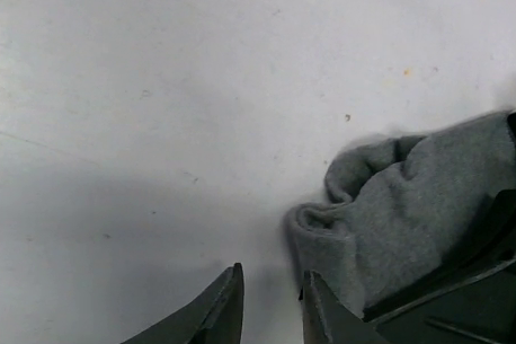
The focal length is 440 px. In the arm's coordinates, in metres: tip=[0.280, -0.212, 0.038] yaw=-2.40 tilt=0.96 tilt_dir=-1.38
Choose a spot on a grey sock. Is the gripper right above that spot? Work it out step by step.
Grey sock: at (416, 212)
Where the gripper would land: (232, 265)
Error right in the image ≈ 0.098 m
Error up in the image ≈ 0.018 m
Image right, in the arm's axes = (cos(yaw), sin(yaw)) = (cos(-2.40), sin(-2.40)) = (-0.737, -0.675)
Image up, in the arm's axes = (-sin(yaw), cos(yaw)) = (0.675, -0.737)
Move = error right × image right + error up × image up = 0.098 × (-0.737, -0.675) + 0.018 × (0.675, -0.737) = (-0.060, -0.079) m
New position = tip + move = (0.280, -0.212) + (-0.060, -0.079) = (0.220, -0.291) m
Length of the move = √((-0.060)² + (-0.079)²) = 0.099 m
Lined up (within 0.02 m)? 0.099 ≥ 0.02, so no
